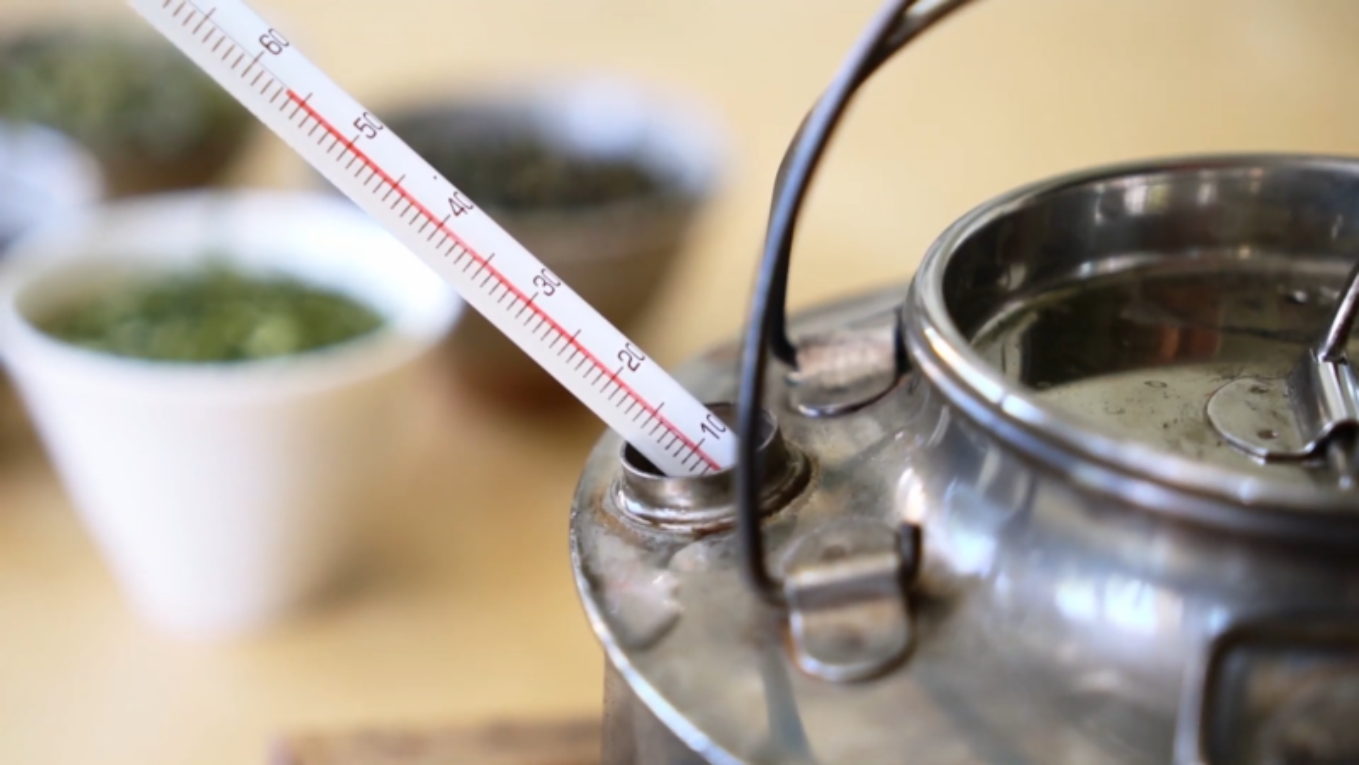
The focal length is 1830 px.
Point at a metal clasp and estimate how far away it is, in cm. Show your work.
Position in the image: (851, 599)
Edges: (831, 680), (872, 522)
Size in the image = √((872 − 831)² + (680 − 522)²) = 163 px
Real size ≈ 1.7 cm
Distance from the camera = focal length × real size / size in the image = 1830 × 1.7 / 163 = 19.1 cm
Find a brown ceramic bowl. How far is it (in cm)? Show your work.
Position in the image: (569, 209)
Edges: (474, 386), (627, 87)
Size in the image = √((627 − 474)² + (386 − 87)²) = 336 px
Real size ≈ 7.7 cm
Distance from the camera = focal length × real size / size in the image = 1830 × 7.7 / 336 = 41.9 cm
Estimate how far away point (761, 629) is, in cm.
19.4
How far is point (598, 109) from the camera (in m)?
0.456
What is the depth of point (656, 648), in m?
0.194
